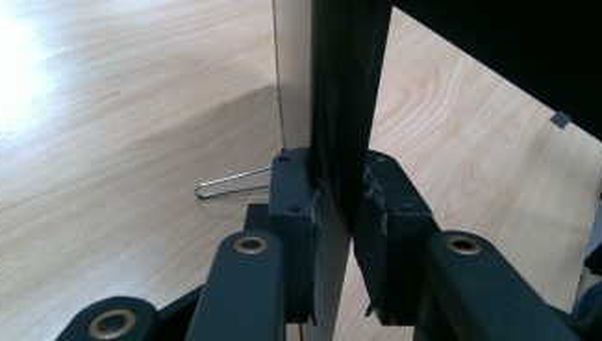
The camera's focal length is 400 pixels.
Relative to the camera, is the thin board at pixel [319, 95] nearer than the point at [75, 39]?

yes

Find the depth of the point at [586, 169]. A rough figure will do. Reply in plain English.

That's 20 in.

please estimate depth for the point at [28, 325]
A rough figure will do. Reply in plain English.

Depth: 8 in.

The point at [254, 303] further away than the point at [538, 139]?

no

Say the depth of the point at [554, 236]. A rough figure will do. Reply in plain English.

Around 16 in.

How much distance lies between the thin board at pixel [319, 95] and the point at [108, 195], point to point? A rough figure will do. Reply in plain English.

Approximately 10 in.

